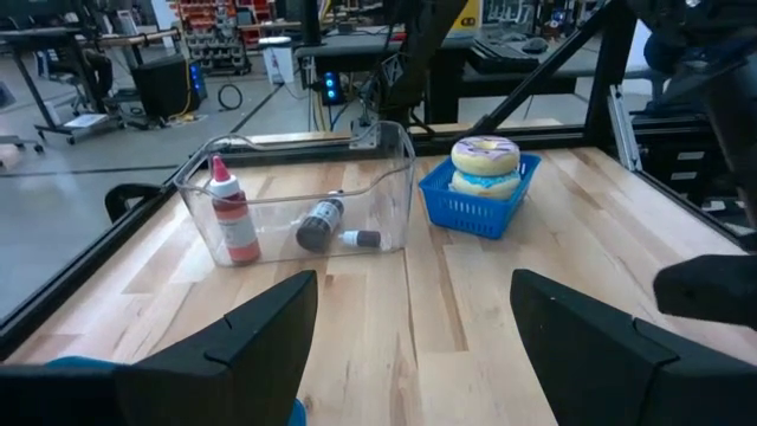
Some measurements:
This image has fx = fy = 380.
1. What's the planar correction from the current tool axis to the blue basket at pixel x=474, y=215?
Move the gripper 96 millimeters to the right and 95 millimeters down.
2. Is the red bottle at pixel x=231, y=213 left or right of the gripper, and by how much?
169 millimeters to the left, more or less.
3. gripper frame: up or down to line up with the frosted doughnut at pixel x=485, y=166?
It's down in the gripper's frame.
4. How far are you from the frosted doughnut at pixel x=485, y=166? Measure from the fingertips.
That's about 359 millimeters.
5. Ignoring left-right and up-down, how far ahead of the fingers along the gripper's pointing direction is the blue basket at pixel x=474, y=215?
Approx. 321 millimeters.
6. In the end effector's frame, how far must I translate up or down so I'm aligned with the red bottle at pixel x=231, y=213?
In the gripper's own frame, the vertical correction needed to align with the red bottle at pixel x=231, y=213 is 78 millimeters down.
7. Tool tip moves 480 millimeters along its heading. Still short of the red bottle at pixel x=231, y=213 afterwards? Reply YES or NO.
NO
